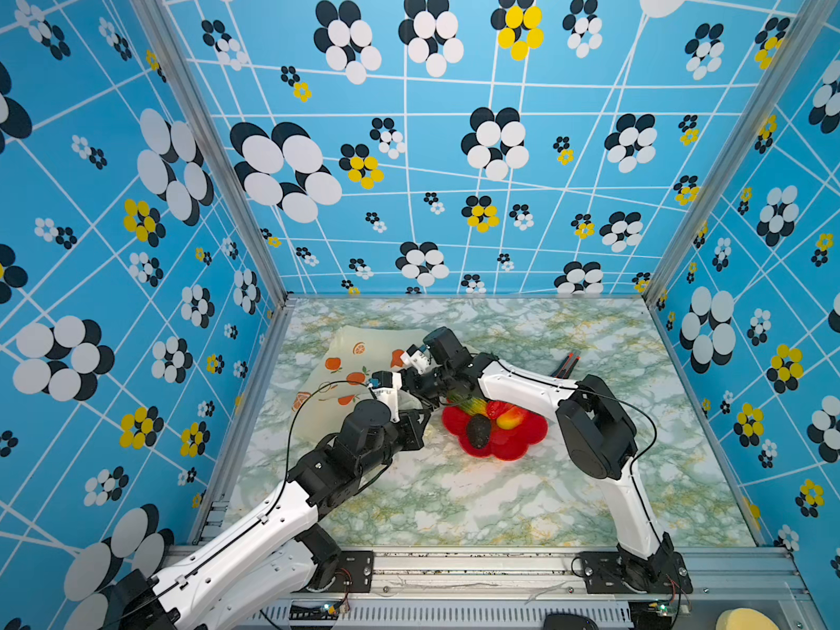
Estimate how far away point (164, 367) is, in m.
0.763
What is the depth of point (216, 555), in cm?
45.3
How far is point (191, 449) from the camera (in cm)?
84.7
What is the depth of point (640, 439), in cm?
92.6
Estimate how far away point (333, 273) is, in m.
1.204
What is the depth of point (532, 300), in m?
1.226
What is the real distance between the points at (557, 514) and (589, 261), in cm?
72.9
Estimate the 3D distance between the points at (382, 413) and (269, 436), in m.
0.502
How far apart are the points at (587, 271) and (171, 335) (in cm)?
110.8
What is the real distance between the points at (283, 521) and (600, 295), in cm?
111.6
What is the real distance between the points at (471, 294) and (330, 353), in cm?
50.2
